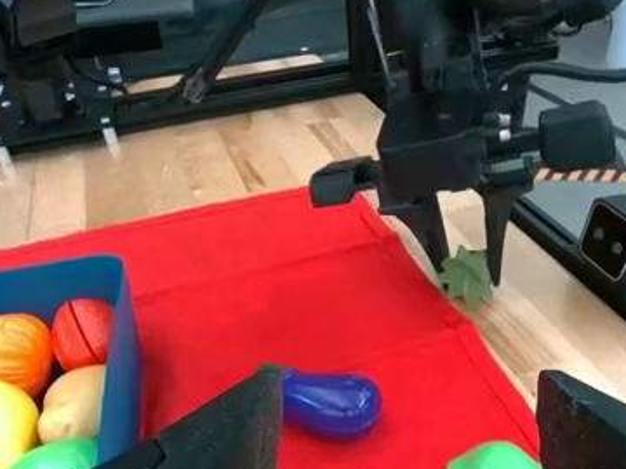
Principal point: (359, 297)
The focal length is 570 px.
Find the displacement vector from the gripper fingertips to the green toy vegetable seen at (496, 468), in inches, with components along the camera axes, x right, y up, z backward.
(2.0, -2.2, -5.6)

